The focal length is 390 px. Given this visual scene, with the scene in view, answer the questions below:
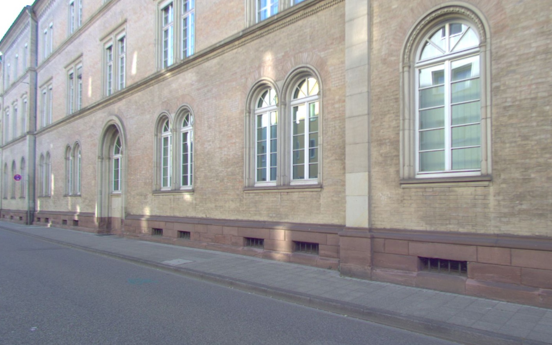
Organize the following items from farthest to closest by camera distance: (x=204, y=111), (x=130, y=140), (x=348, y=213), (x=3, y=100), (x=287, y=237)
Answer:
1. (x=3, y=100)
2. (x=130, y=140)
3. (x=204, y=111)
4. (x=287, y=237)
5. (x=348, y=213)

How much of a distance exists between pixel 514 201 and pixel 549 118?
123 centimetres

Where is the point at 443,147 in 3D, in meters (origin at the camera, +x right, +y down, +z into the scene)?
(3.09, -0.45, 6.92)

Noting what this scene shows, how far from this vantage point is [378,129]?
7.15 metres

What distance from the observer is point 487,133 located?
570 cm

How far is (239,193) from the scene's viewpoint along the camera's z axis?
10.7m

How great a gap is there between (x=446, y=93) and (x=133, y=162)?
41.6 ft

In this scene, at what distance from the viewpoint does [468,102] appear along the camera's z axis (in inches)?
245

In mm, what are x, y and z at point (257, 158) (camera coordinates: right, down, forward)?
(-486, -352, 10583)

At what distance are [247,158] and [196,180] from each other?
8.60 feet

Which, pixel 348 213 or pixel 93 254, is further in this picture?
pixel 93 254

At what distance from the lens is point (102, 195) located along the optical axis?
60.2 feet

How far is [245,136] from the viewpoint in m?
10.6

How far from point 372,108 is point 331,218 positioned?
2.43m

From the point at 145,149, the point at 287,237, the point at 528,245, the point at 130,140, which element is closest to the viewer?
the point at 528,245

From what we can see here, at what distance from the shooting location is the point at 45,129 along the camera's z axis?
25008 millimetres

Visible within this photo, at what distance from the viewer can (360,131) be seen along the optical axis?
7.35m

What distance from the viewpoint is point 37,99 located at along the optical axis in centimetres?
2739

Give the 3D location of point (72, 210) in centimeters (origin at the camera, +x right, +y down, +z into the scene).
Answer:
(-1056, 197, 2110)

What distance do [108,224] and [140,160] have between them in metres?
4.79

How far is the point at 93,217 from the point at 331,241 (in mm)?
14178

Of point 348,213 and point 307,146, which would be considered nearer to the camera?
point 348,213
